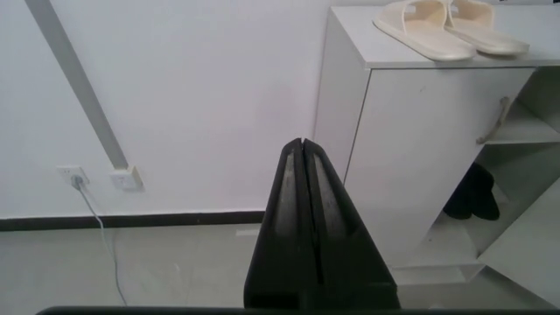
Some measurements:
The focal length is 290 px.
Q: Distance from the spot at pixel x=15, y=255 to the beige strap handle seen at x=499, y=118 in cm? A rough figure will do. Return JSON.
A: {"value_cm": 135}
Q: Tell me how far it is between the spot at pixel x=216, y=195 and the spot at pixel x=154, y=262. Measure in cm. A rough figure will do. Return JSON.
A: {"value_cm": 30}
Q: How far from the camera would you say the beige strap handle seen at x=499, y=118 is in cm? A rough figure will do. Return JSON.
A: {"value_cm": 43}
Q: is the spot at pixel x=17, y=195 further away than 40 centimeters from cam
Return JSON.
A: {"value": true}
Q: Between the spot at pixel x=282, y=81 and the spot at pixel x=15, y=255, what's closest to the camera? Return JSON.
A: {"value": "spot at pixel x=282, y=81"}
Q: Estimate the camera's range to the spot at pixel x=21, y=241. Measure in cm. A rough figure will do. Return JSON.
A: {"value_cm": 96}
Q: Tell me the distance between the camera and the spot at pixel x=132, y=143. Measure in cm. A rough figure will do. Return JSON.
A: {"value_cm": 76}
